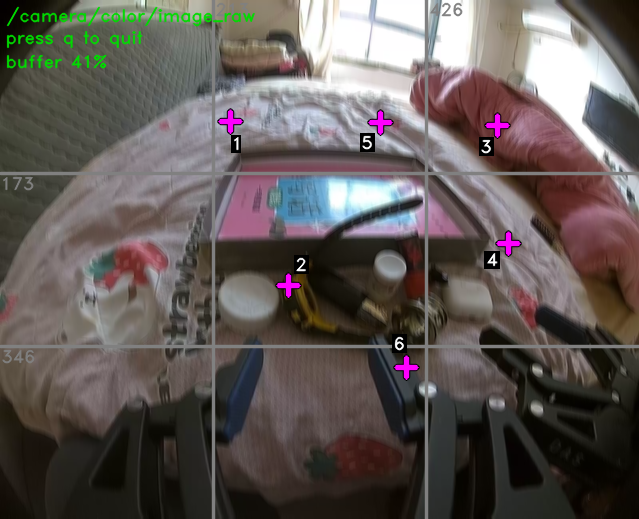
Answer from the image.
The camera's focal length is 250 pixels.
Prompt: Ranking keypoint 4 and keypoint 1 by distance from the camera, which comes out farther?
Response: Between keypoint 4 and keypoint 1, the one lying at greater depth is keypoint 1.

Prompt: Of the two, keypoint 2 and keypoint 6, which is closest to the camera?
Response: For keypoint 2 versus keypoint 6, closer to the camera is keypoint 6.

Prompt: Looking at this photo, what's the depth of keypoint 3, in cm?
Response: The distance from the camera to keypoint 3 is 49 cm.

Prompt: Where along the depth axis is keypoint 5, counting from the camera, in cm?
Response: The distance between the lens and keypoint 5 is 58 cm.

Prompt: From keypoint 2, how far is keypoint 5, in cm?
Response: The vector from keypoint 2 to keypoint 5 has a length of 63 cm.

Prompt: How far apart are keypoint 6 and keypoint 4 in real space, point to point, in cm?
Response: The 3D distance between keypoint 6 and keypoint 4 comes to 34 cm.

